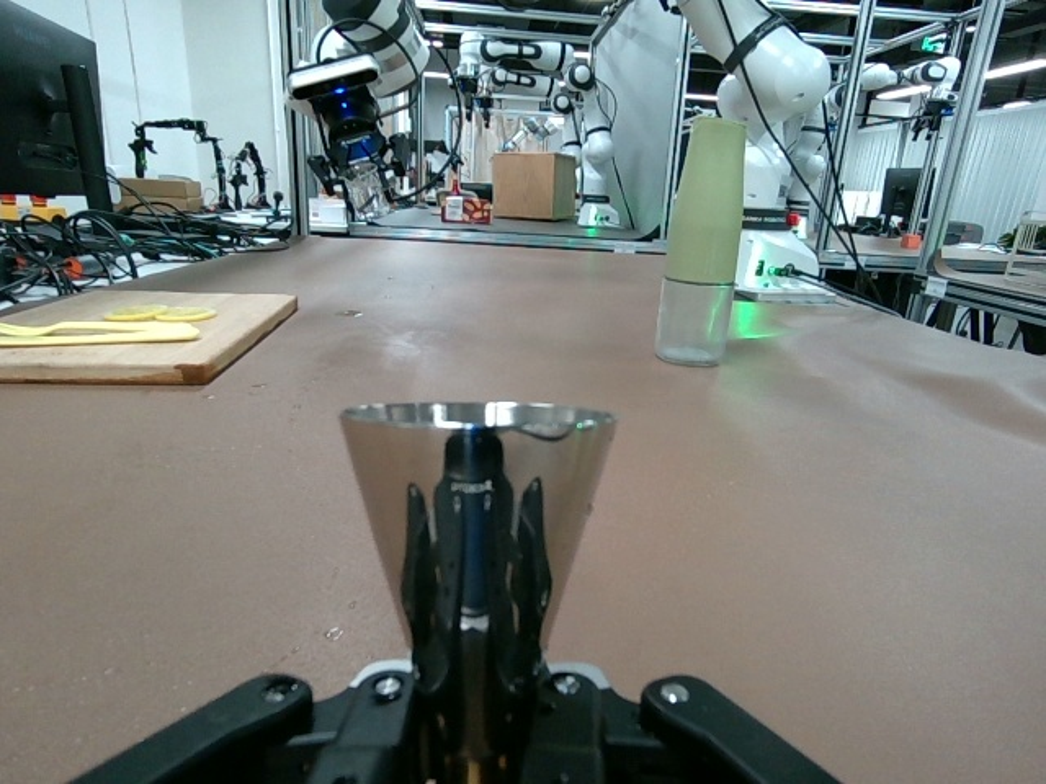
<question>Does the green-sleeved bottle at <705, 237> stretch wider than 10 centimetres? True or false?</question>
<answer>false</answer>
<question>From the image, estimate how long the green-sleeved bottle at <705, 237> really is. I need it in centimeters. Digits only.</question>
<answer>23.0</answer>
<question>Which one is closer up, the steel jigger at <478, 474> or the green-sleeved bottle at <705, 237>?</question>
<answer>steel jigger</answer>
